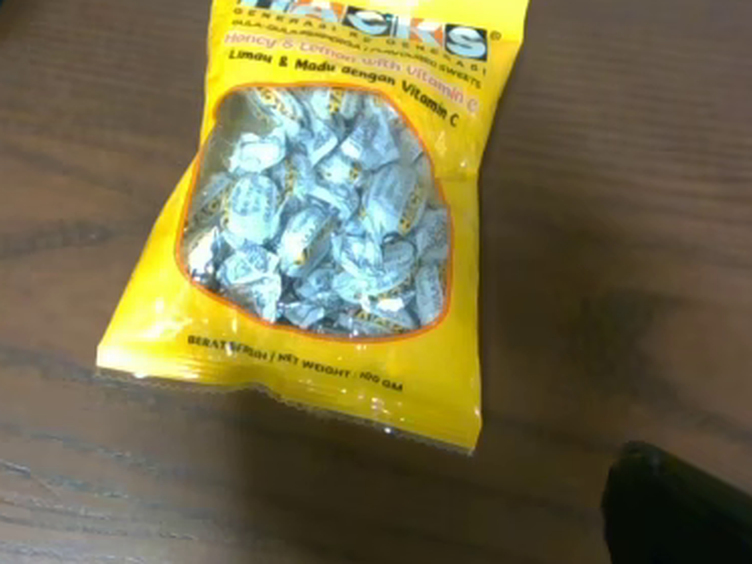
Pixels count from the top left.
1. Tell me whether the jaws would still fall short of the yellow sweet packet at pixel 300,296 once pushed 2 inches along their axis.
Yes.
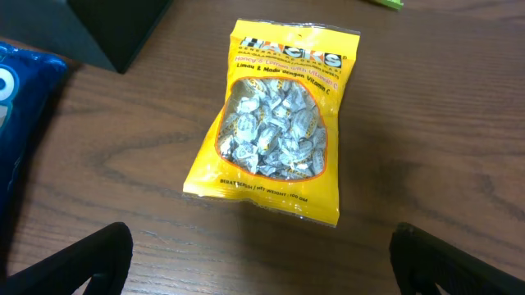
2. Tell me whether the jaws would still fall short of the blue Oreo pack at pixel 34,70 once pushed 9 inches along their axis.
No.
